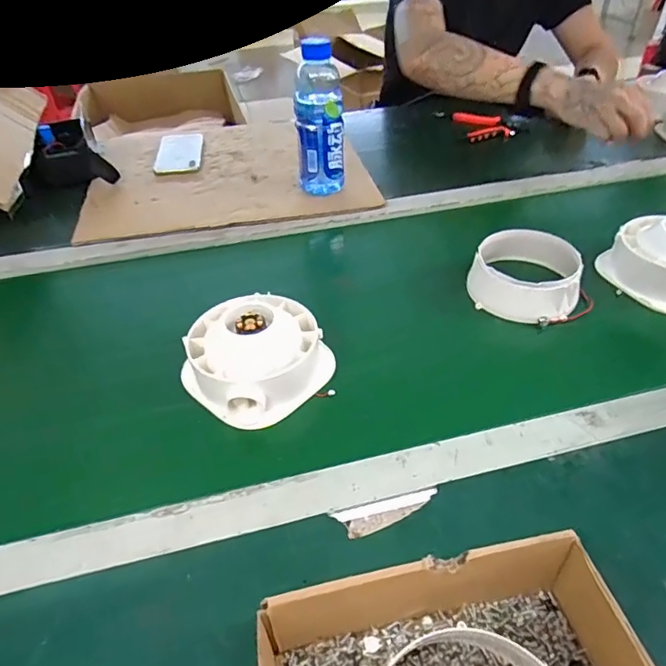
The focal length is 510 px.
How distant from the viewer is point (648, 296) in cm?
60.0

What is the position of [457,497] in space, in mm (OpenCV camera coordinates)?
(100, 131, 405)

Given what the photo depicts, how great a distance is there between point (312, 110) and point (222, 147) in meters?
0.294

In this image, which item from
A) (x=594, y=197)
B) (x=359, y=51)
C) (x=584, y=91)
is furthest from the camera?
(x=359, y=51)

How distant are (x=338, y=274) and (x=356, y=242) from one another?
67 mm

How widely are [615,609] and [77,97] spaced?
1636 millimetres

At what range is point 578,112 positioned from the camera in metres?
0.761

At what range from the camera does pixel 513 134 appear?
982mm

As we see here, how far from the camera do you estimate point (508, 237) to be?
0.625 m

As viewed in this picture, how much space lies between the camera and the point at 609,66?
1154 millimetres

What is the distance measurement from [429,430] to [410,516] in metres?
0.505

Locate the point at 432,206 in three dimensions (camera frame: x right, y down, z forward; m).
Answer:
(0.151, -0.192, 0.772)

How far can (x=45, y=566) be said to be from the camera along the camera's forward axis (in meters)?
0.370

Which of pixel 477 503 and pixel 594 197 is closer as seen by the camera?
pixel 477 503

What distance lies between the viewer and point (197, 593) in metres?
0.354

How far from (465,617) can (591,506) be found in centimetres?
14.1

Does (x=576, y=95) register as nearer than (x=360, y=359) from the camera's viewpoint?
Yes

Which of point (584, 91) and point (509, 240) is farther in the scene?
point (584, 91)

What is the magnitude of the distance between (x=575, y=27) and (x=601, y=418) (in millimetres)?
1184

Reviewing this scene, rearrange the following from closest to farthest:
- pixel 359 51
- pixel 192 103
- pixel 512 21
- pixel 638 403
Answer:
pixel 638 403, pixel 512 21, pixel 192 103, pixel 359 51

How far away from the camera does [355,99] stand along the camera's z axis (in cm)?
224.0

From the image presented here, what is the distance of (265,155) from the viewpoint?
91.7cm

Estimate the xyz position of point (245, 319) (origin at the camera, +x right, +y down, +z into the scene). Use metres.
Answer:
(-0.085, -0.013, 0.492)
